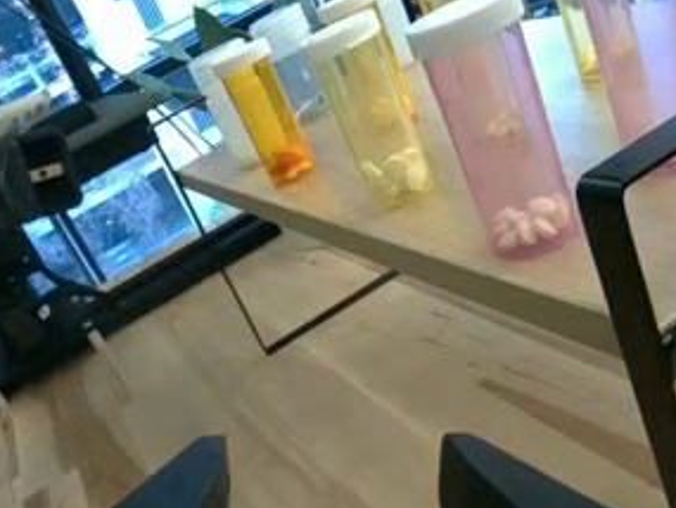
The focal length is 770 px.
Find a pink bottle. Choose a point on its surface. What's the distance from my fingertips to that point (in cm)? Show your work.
Where the fingertips would meet: pixel (348, 465), depth ≈ 10.9 cm
Pink bottle: pixel (466, 34), depth ≈ 19.2 cm
Ahead = object depth − fingertip depth = 19.2 − 10.9 = 8.3 cm
Right of the fingertips ≈ 3.8 cm
Down from the fingertips ≈ -9.4 cm
Total distance = √(ahead² + right² + down²) = √(8.3² + 3.8² + (-9.4)²) = 13.1 cm
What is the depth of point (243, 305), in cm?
65.7
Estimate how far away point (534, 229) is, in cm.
19.4
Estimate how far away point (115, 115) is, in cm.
109.4
